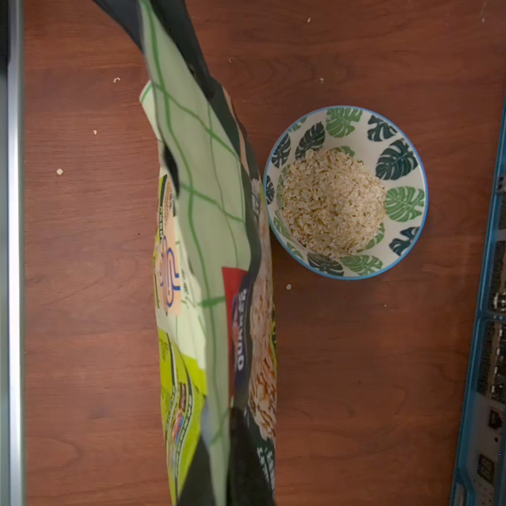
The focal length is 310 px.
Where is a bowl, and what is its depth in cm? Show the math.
Position in the image: (398, 162)
Endpoints: (329, 107), (363, 278)
Size in pixels = sqrt((363 - 329)^2 + (278 - 107)^2) = 174 px
Physical size: about 12.7 cm
Depth = focal length * physical size / size in pixels = 310 * 12.7 / 174 = 22.6 cm
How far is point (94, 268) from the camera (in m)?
0.279
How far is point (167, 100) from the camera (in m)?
0.073
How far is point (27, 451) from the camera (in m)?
0.268
